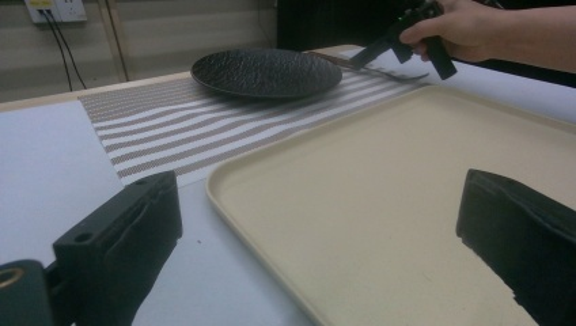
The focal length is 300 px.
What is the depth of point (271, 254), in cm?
17.7
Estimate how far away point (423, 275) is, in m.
0.170
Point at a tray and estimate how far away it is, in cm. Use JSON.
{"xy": [337, 200], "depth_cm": 22.1}
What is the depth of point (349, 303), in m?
0.153
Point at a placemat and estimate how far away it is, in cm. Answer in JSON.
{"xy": [170, 125], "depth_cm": 30.9}
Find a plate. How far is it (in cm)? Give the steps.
Location: (253, 72)
Opposite edges: (192, 73), (341, 73)
Apparent size = 341 - 192 = 149 px
Physical size ≈ 20.3 cm
Depth = focal length × physical size / apparent size = 300 × 20.3 / 149 = 40.9 cm
